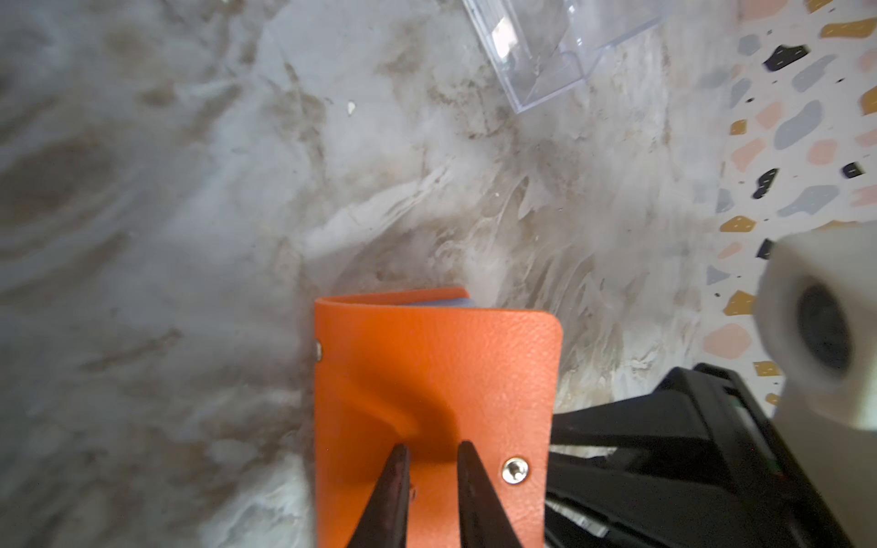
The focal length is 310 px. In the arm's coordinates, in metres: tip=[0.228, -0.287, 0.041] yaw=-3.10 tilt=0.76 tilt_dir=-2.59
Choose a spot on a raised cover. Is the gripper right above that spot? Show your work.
Raised cover: at (427, 370)
Spot straight below the gripper: (428, 465)
Offset right in the image ≈ -0.001 m
Offset up in the image ≈ 0.028 m
Image right, in the arm's axes = (cos(yaw), sin(yaw)) = (cos(-3.10), sin(-3.10)) = (-0.999, -0.042)
Image up, in the arm's axes = (-sin(yaw), cos(yaw)) = (0.042, -0.999)
Move = offset right × image right + offset up × image up = -0.001 × (-0.999, -0.042) + 0.028 × (0.042, -0.999) = (0.002, -0.028) m
Goal = tip + move = (0.228, -0.287) + (0.002, -0.028) = (0.230, -0.315) m
Length of the move = √(0.002² + (-0.028)²) = 0.028 m
Lined up (within 0.02 m)? 0.028 ≥ 0.02, so no
